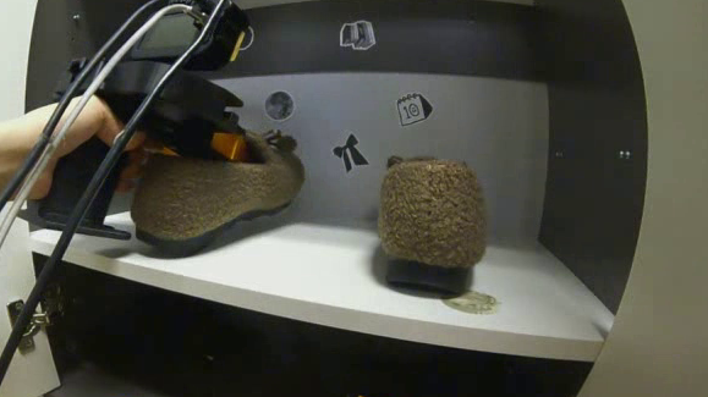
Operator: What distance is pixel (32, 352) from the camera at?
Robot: Roughly 25.8 centimeters.
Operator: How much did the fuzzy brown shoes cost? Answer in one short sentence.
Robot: The photo doesn't show what the shoes cost, so I can't tell.
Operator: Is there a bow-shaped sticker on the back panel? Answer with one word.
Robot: Yes
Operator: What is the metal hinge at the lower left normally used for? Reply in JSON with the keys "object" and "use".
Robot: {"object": "hinge", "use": "letting a door swing open and closed"}
